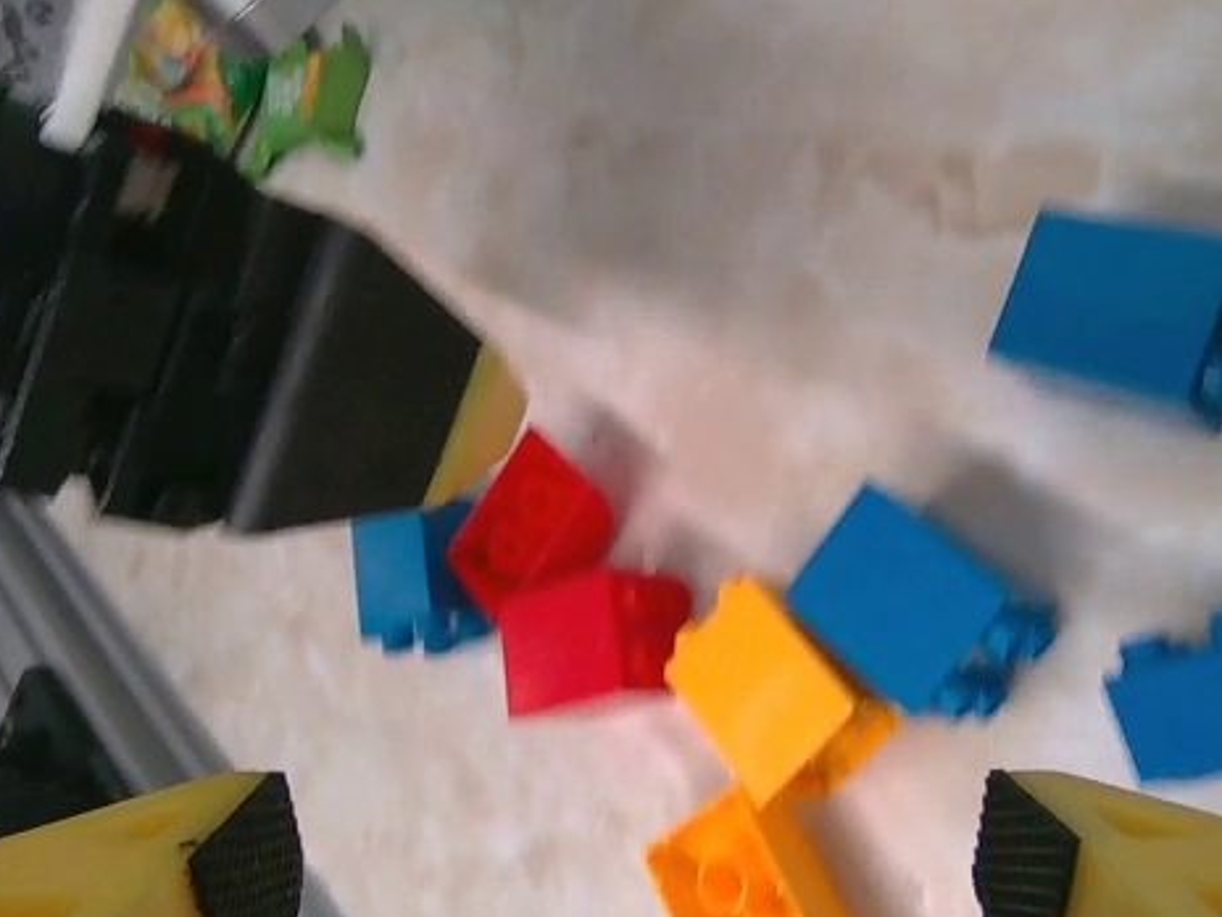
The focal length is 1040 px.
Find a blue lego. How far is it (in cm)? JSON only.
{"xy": [1141, 309], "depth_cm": 18.9}
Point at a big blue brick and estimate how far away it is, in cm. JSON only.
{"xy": [414, 604], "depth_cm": 29.9}
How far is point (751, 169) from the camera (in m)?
0.29
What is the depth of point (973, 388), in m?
0.24
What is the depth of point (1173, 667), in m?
0.17
